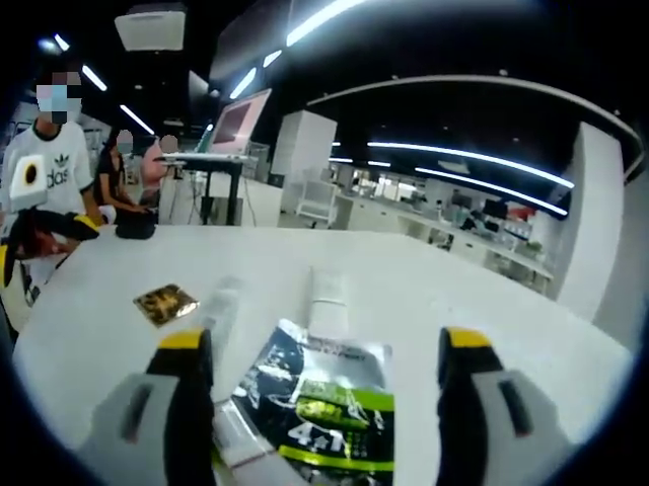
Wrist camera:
The spot at pixel [464, 211] closer than 7 metres to the lens? Return JSON. Answer: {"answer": true}
what is distance of the spot at pixel [470, 201] to the camera
Give it in meters. Return JSON. Answer: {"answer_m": 4.42}
From the camera, how far is the spot at pixel [221, 106]? Give it in meters. Return JSON. Answer: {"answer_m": 1.22}
Which is nearest the camera out of the spot at pixel [149, 185] and the spot at pixel [370, 410]? Return JSON. Answer: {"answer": "spot at pixel [370, 410]"}
Check whether the distance from the camera to the spot at pixel [374, 396] is below 0.09 metres. Return JSON. Answer: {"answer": false}
Report the depth value at the spot at pixel [400, 327]. Give it in meters. Return JSON. Answer: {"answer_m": 0.24}
Quick check: how far is the spot at pixel [470, 201] from the spot at pixel [221, 106]? Give it in meters. Return JSON. Answer: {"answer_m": 5.51}
What distance is there between the spot at pixel [370, 410] and the spot at pixel [400, 327]? Give it in meters. Return JSON. Answer: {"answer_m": 0.14}
